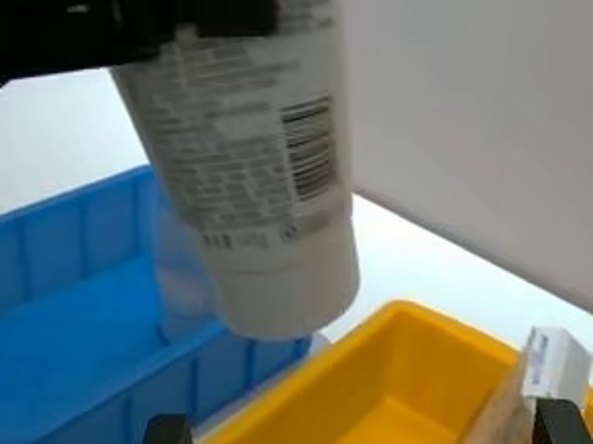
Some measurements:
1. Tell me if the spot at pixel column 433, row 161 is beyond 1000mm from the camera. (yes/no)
No
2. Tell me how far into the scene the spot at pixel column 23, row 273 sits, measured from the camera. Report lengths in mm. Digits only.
531
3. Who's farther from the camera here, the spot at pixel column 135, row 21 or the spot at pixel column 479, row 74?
spot at pixel column 479, row 74
